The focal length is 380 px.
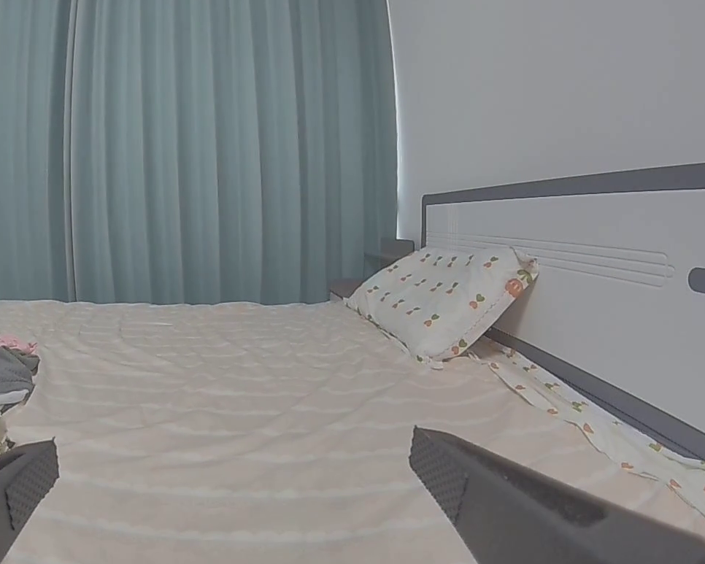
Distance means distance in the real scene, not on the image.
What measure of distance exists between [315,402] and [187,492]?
0.331m

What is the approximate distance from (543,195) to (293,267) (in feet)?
4.049

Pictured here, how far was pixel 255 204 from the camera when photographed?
1788 millimetres

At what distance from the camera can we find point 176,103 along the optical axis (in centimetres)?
157.0

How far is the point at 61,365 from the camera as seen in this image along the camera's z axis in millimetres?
725

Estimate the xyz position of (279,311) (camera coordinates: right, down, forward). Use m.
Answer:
(-0.275, 0.118, 1.448)

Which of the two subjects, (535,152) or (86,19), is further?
(86,19)

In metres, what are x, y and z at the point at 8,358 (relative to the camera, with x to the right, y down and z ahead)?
(-0.708, 0.183, 0.570)

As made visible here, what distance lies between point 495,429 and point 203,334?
83.1 centimetres

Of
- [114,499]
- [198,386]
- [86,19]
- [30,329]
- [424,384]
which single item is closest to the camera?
[114,499]

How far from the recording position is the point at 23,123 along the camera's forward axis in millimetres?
1305

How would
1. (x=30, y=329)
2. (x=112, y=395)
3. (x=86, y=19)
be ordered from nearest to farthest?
1. (x=112, y=395)
2. (x=30, y=329)
3. (x=86, y=19)

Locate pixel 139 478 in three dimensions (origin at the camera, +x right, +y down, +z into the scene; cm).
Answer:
(-27.3, 28.0, 42.9)

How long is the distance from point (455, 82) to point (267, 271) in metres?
1.196

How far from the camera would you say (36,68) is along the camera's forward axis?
1277 mm

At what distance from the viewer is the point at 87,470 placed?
0.411 m

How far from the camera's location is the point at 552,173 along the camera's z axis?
3.117 ft

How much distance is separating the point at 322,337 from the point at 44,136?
167.2 cm

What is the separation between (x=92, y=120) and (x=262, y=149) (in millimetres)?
880

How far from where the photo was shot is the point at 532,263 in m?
1.012

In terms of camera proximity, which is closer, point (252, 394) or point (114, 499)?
point (114, 499)

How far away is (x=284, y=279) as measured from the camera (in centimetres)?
190.4

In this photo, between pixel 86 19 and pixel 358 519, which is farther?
pixel 86 19
